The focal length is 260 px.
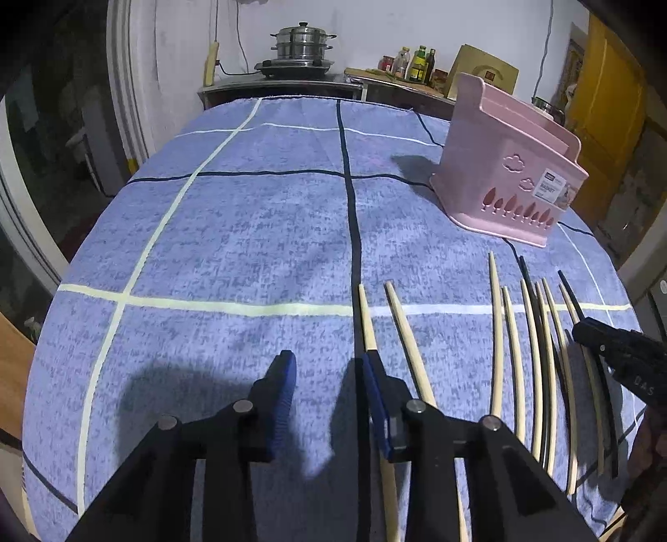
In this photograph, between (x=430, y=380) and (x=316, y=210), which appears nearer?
(x=430, y=380)

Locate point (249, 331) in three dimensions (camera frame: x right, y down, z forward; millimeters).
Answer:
(-45, 22, 134)

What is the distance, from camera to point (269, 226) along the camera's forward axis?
183 millimetres

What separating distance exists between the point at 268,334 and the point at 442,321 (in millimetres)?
104

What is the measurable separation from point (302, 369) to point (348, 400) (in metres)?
0.028

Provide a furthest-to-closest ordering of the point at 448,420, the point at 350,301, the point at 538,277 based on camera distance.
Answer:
the point at 538,277, the point at 350,301, the point at 448,420

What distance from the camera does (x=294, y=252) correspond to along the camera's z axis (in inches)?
6.69

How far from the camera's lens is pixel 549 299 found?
0.559ft

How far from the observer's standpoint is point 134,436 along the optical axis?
8.9 centimetres

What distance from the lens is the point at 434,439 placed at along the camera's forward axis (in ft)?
0.197

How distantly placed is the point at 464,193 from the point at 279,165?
0.186m

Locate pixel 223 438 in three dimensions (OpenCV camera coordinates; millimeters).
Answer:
(-31, 42, 61)

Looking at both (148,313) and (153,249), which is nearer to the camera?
(148,313)

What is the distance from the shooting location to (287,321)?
140 millimetres

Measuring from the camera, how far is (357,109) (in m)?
0.403

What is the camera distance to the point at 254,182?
219 mm

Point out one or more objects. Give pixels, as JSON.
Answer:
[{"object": "steel pot", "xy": [302, 44]}]

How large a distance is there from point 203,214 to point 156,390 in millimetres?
143
